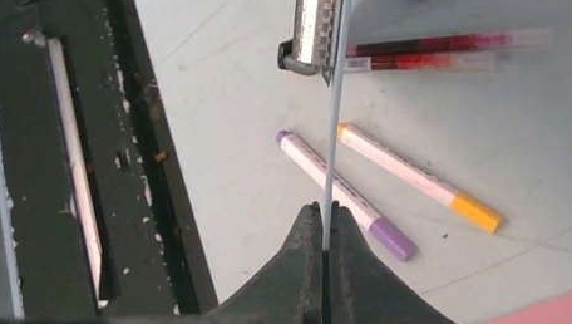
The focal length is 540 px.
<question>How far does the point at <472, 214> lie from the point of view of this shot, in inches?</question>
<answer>~13 in</answer>
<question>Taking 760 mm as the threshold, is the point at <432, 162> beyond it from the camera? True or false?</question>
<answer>false</answer>
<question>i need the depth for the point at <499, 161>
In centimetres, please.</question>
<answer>~33 cm</answer>
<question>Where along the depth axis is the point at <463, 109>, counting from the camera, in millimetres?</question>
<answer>~350 mm</answer>
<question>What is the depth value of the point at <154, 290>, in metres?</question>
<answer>~0.39 m</answer>
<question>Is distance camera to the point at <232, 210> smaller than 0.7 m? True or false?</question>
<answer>true</answer>
